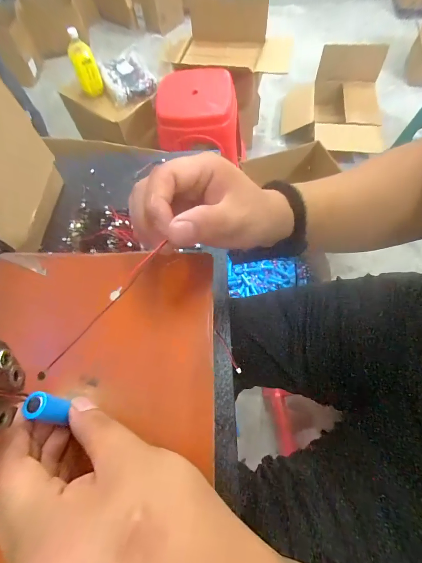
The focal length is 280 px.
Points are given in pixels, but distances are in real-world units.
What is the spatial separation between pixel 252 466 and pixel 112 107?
1322 mm

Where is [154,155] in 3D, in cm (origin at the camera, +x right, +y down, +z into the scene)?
(-18.2, -40.6, 92.0)

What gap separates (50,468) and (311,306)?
423mm

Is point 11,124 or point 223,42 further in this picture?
point 223,42

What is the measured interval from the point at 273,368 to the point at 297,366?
0.129 feet

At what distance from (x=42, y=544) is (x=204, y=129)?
105.8cm

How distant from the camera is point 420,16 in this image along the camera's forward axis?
1790 mm

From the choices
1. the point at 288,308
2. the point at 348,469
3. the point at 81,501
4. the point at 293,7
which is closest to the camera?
the point at 81,501

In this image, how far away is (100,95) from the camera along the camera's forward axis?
106.3cm

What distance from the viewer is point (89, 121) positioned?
114.3 centimetres

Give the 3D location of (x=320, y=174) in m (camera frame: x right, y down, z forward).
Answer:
(0.463, -0.448, 1.191)

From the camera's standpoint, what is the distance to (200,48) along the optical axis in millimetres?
1171

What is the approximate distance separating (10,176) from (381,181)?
2.181 ft

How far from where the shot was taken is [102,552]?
0.366 feet

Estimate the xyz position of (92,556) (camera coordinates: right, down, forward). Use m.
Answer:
(-0.046, 0.107, 0.110)

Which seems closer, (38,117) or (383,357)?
(383,357)

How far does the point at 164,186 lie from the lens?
17.8 centimetres

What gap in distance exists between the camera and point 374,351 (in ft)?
1.448

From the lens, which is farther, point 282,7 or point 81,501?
point 282,7

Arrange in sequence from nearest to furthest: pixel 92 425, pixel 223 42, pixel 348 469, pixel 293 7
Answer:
pixel 92 425 < pixel 348 469 < pixel 223 42 < pixel 293 7

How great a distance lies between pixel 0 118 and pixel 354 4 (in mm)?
2331

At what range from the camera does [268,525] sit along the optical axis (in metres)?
0.362

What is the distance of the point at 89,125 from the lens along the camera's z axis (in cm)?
116.4
